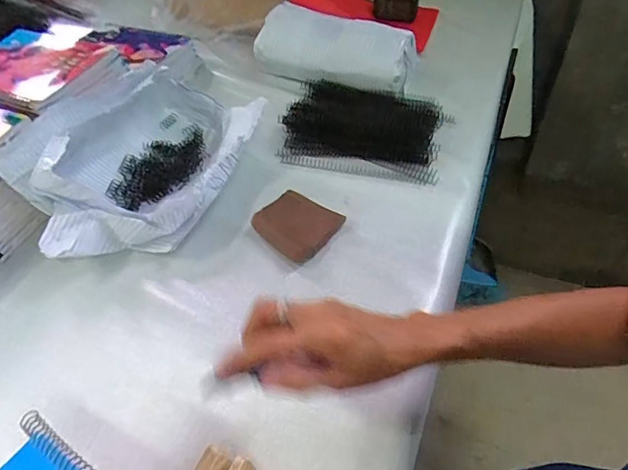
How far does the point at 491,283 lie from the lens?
1.39 m

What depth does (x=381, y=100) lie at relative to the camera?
2.253 feet

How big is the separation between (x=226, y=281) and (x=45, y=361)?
0.647 feet

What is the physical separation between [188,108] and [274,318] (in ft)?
1.60

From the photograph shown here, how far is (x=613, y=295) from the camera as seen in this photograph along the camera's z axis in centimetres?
37.7

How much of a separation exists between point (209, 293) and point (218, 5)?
644mm

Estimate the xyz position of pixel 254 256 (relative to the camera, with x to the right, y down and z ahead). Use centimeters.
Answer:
(-6.9, 2.7, 53.6)

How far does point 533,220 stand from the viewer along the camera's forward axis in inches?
56.00

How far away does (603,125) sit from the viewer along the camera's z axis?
3.884ft

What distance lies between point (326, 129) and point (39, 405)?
47.4 centimetres

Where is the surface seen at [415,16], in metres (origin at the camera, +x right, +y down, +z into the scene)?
(0.224, -0.475, 0.987)

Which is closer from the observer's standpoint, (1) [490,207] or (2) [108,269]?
(2) [108,269]

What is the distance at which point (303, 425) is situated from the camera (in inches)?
15.53

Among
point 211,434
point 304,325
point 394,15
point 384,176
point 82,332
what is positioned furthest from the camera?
point 394,15

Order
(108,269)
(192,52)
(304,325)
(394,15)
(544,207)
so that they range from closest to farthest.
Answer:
(304,325)
(108,269)
(192,52)
(394,15)
(544,207)

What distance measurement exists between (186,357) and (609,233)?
1.44m

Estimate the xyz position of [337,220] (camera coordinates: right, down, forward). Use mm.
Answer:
(29, -17, 551)

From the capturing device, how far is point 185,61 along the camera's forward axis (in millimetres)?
806

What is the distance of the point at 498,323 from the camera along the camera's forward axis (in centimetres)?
35.8

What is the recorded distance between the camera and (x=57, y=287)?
1.747 ft

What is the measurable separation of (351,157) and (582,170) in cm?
101.6

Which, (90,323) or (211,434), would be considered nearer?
(211,434)

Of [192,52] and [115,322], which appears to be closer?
[115,322]
